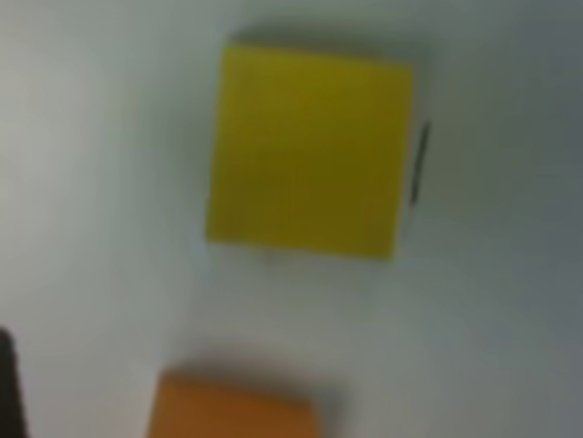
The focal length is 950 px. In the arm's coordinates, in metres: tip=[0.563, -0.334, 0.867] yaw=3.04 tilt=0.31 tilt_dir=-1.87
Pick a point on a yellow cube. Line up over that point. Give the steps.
Yellow cube: pixel (311, 152)
Spot straight below the gripper: (306, 247)
Error right in the picture ≈ 0.001 m
Error up in the picture ≈ 0.020 m
Picture right, in the arm's axes = (cos(yaw), sin(yaw)) = (cos(3.04), sin(3.04)) = (-0.995, 0.101)
Picture up, in the arm's axes = (-sin(yaw), cos(yaw)) = (-0.101, -0.995)
Move = error right · picture right + error up · picture up = 0.001 · (-0.995, 0.101) + 0.020 · (-0.101, -0.995) = (-0.003, -0.020) m
New position = tip + move = (0.563, -0.334) + (-0.003, -0.020) = (0.560, -0.354) m
Distance to move = √((-0.003)² + (-0.020)²) = 0.02022 m
Already lined up (within 0.02 m)? 0.02022 ≥ 0.02, so no
